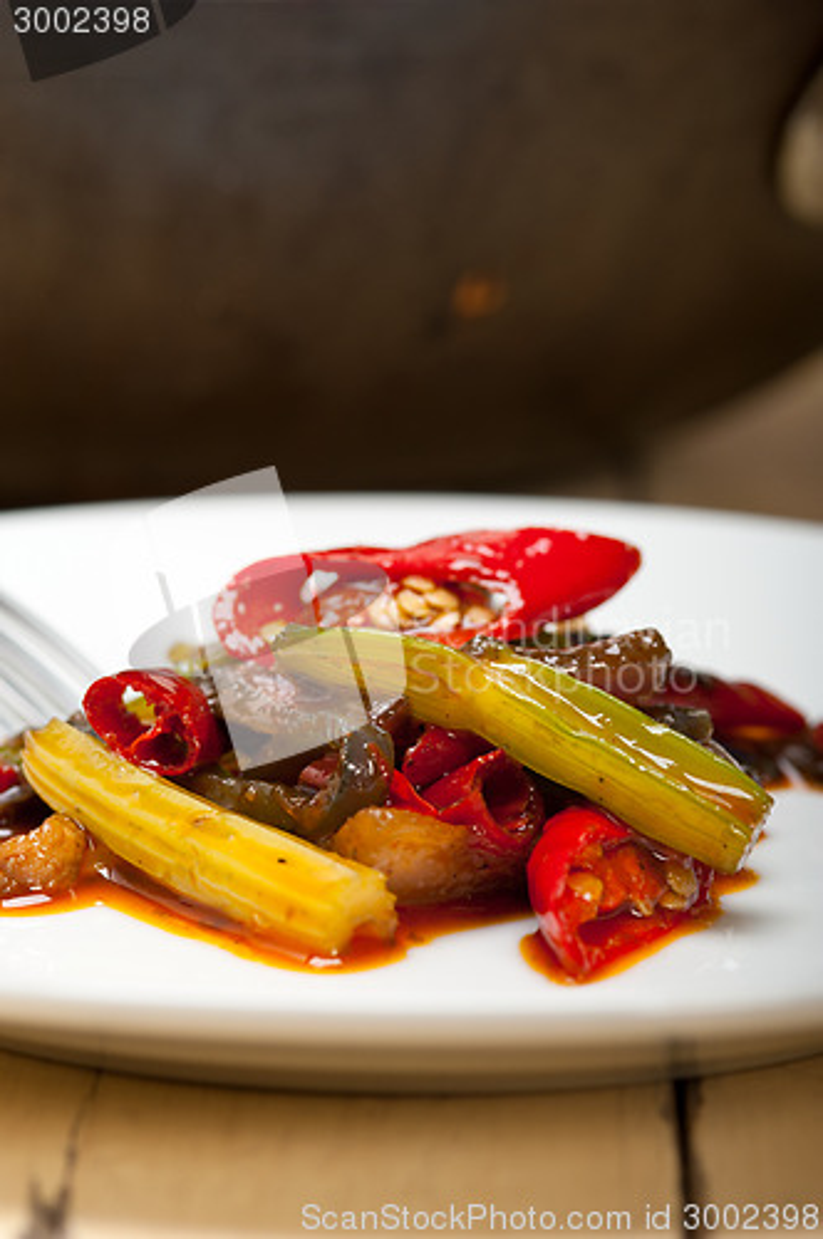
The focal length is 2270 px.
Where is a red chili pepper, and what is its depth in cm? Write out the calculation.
Location: (457, 558)
Endpoints: (219, 598), (635, 563)
Apparent size = sqrt((635 - 219)^2 + (598 - 563)^2) = 417 px
Actual size: about 5.2 cm
Distance from the camera = focal length * actual size / apparent size = 2270 * 5.2 / 417 = 28.3 cm
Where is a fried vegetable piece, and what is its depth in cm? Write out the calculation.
Location: (566, 737)
Endpoints: (298, 638), (759, 826)
Apparent size = sqrt((759 - 298)^2 + (826 - 638)^2) = 498 px
Actual size: about 5.5 cm
Distance from the camera = focal length * actual size / apparent size = 2270 * 5.5 / 498 = 25.1 cm
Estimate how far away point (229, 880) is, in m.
0.24
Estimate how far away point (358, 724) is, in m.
0.26
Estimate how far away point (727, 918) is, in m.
0.24
